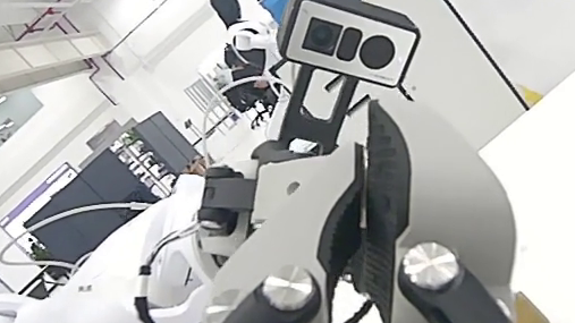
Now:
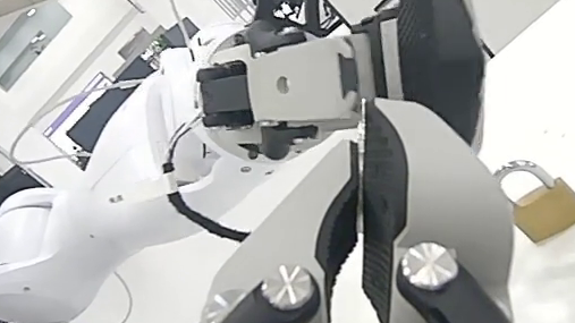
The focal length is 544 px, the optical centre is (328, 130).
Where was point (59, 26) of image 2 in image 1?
[28, 115]
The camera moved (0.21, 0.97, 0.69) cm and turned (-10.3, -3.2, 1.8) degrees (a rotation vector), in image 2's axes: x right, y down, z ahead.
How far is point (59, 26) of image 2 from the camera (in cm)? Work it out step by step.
Match in image 1: (28, 115)
Lens distortion: too large to triangulate
Depth ~ 609.9 cm
